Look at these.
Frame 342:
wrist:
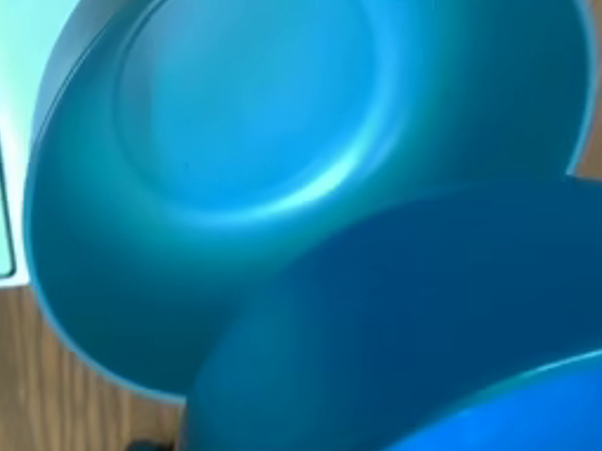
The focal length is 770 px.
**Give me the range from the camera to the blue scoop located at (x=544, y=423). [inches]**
About 4.6 inches.

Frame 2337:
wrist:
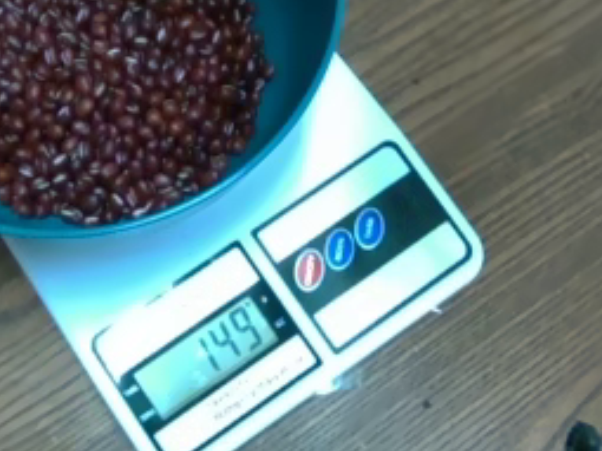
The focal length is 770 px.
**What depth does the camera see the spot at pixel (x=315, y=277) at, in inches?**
About 11.7 inches.

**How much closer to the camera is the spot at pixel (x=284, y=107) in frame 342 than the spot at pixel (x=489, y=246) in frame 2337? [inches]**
2.1 inches.

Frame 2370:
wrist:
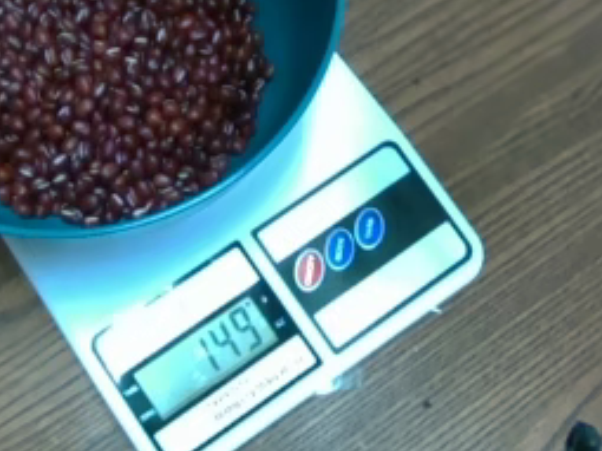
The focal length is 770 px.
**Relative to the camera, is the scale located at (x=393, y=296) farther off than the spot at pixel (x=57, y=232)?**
Yes.

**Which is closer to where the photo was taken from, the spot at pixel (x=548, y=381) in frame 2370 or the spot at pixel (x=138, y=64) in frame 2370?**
The spot at pixel (x=138, y=64) in frame 2370.

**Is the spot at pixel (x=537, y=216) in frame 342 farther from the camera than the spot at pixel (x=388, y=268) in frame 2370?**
No.

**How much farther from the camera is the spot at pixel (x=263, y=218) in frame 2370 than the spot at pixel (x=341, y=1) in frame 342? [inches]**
1.7 inches.

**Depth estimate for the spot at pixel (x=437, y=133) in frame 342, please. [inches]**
About 11.1 inches.

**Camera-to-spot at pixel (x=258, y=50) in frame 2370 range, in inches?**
About 11.2 inches.

